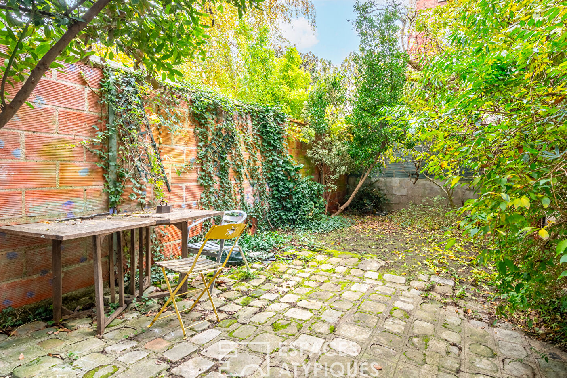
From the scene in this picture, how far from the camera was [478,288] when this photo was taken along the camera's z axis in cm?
343

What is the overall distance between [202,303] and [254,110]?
142 inches

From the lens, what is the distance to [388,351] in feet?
7.55

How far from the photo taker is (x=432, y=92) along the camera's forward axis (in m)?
3.05

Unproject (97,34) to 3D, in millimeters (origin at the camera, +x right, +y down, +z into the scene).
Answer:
(-1235, -1034, 2055)

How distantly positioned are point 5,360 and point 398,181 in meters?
7.84

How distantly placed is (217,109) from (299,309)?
10.7 feet

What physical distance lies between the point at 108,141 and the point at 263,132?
9.62ft

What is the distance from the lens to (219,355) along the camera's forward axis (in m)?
2.28

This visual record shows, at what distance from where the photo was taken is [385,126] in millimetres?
6697

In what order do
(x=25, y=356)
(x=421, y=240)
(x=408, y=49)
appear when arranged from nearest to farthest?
(x=25, y=356)
(x=421, y=240)
(x=408, y=49)

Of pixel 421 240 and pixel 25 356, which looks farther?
pixel 421 240

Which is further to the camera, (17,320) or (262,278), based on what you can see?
(262,278)

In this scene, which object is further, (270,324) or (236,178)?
(236,178)

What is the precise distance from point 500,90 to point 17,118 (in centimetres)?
376

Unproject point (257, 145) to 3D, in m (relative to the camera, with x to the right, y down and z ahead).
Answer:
(-0.47, -0.84, 5.79)

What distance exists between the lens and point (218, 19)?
9.35 m

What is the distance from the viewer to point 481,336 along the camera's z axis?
2.49 meters

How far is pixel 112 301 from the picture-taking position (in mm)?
3005

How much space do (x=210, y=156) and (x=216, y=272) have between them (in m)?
2.31

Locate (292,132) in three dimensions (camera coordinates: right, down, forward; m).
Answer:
(0.22, -1.24, 6.59)

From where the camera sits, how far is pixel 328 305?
3.10 metres

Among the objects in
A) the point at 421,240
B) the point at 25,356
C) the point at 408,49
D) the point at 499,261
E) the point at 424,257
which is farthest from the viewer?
the point at 408,49
